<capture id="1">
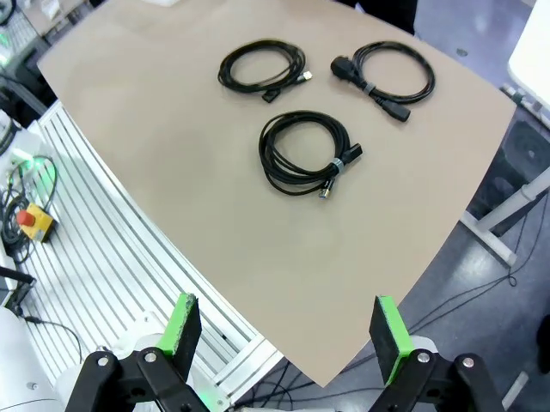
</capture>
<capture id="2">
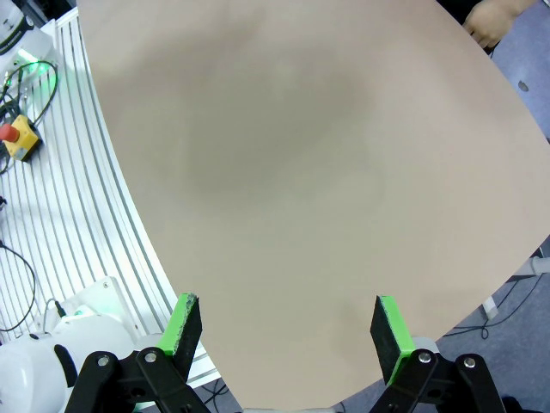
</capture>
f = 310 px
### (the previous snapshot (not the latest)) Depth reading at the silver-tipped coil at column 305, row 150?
46.4 cm

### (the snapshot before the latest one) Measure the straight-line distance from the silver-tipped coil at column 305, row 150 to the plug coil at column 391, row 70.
23.3 cm

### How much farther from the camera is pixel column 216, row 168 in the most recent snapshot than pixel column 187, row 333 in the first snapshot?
26.3 cm

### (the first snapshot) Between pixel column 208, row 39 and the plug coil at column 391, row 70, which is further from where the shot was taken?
pixel column 208, row 39

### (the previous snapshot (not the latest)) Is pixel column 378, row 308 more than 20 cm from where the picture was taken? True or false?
false

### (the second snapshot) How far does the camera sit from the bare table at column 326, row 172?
36.7 cm

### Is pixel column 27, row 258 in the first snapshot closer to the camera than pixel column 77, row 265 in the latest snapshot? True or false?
false

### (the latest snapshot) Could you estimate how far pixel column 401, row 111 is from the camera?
37.9 cm

